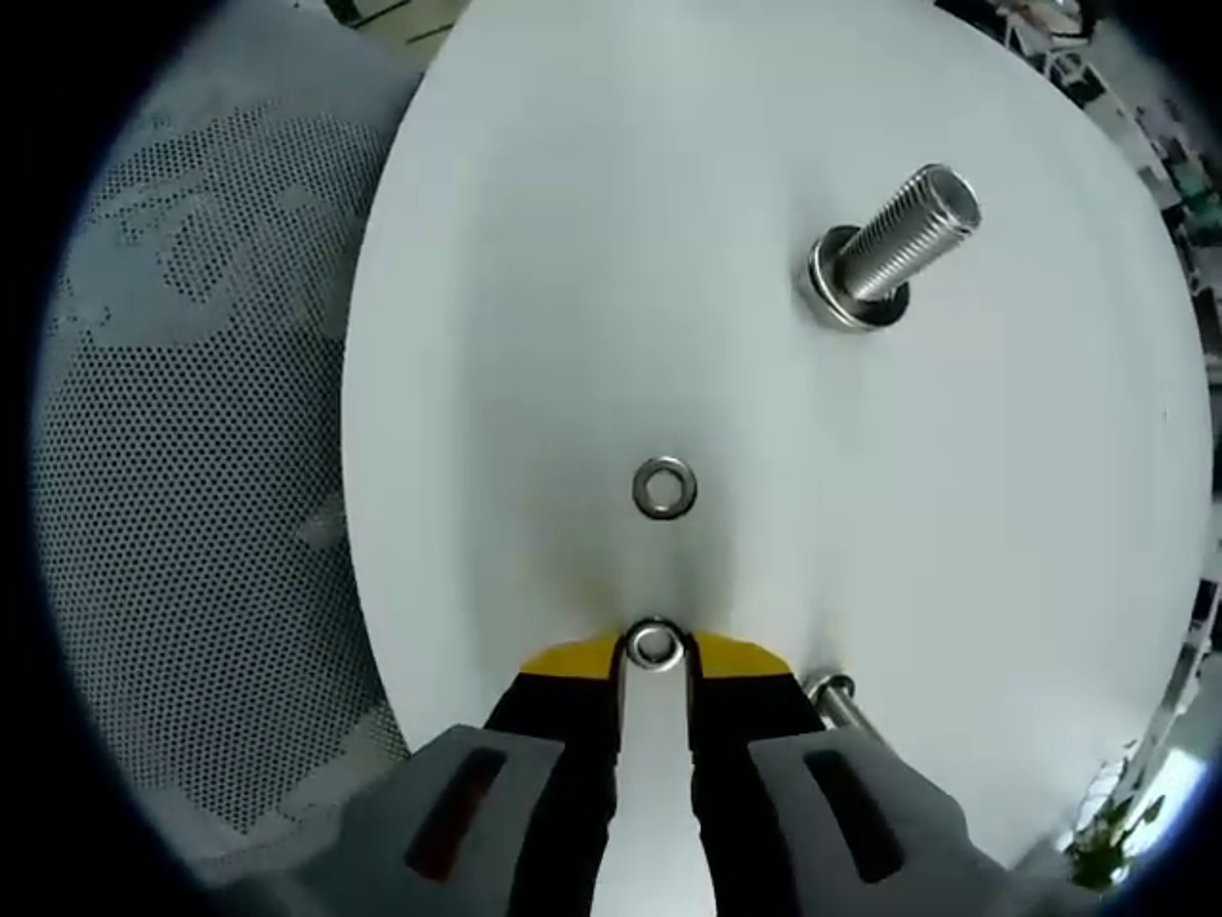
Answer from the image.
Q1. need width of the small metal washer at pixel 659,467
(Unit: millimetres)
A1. Best guess: 19 millimetres.

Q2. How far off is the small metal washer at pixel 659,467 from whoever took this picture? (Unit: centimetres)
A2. Roughly 12.2 centimetres from the viewpoint.

